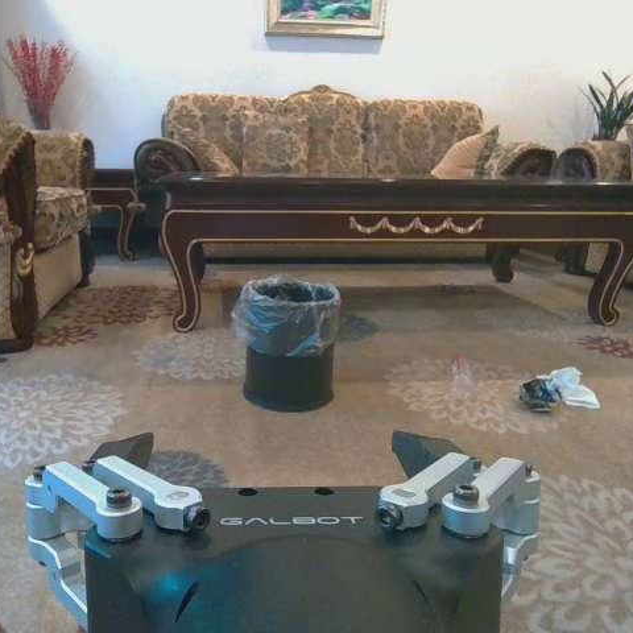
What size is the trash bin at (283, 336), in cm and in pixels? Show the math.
Physical span ≈ 32.9 cm
Edge pixels: (280, 410), (287, 277)
Span in the image = √((287 − 280)² + (410 − 277)²) = 133 px
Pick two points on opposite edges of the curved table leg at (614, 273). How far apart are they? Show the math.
Physical span ≈ 29.4 cm
Edge pixels: (598, 323), (624, 244)
Span in the image = √((624 − 598)² + (323 − 244)²) = 83 px
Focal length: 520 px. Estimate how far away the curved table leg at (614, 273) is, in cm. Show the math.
Distance from the camera = focal length × physical span / span in the image = 520 × 29.4 / 83 = 184.2 cm
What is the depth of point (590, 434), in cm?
113.7
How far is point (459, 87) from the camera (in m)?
3.61
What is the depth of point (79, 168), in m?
2.19
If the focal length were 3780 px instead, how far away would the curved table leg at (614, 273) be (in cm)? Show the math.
Distance from the camera = focal length × physical span / span in the image = 3780 × 29.4 / 83 = 1338.9 cm
